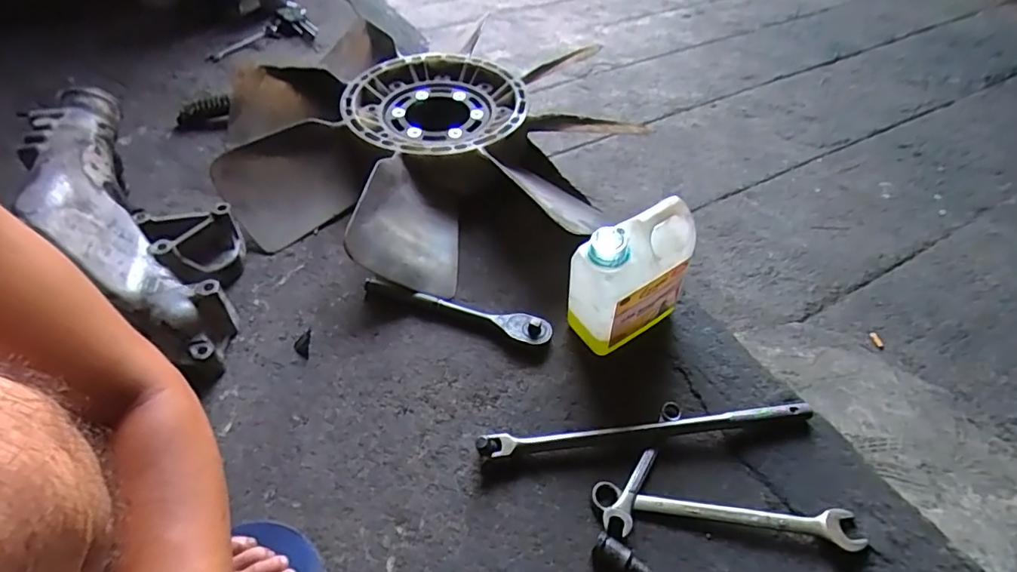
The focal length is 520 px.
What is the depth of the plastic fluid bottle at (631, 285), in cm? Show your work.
Edges: (567, 314), (696, 232)
Physical span parallel to the image plane ≈ 17.2 cm
Span in pixels = √((696 - 567)² + (314 - 232)²) = 153 px
Distance from the camera = focal length · physical span / span in pixels = 520 · 17.2 / 153 = 58.5 cm
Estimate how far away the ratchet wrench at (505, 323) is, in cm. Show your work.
Edges: (367, 277), (551, 339)
Physical span parallel to the image plane ≈ 24.2 cm
Span in pixels = √((551 - 367)² + (339 - 277)²) = 194 px
Distance from the camera = focal length · physical span / span in pixels = 520 · 24.2 / 194 = 64.9 cm
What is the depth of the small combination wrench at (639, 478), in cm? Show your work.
Edges: (667, 401), (610, 535)
Physical span parallel to the image plane ≈ 14.9 cm
Span in pixels = √((667 - 610)² + (535 - 401)²) = 146 px
Distance from the camera = focal length · physical span / span in pixels = 520 · 14.9 / 146 = 53.1 cm
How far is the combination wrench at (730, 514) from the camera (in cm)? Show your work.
Edges: (597, 509), (866, 539)
Physical span parallel to the image plane ≈ 26.2 cm
Span in pixels = √((866 - 597)² + (539 - 509)²) = 271 px
Distance from the camera = focal length · physical span / span in pixels = 520 · 26.2 / 271 = 50.3 cm
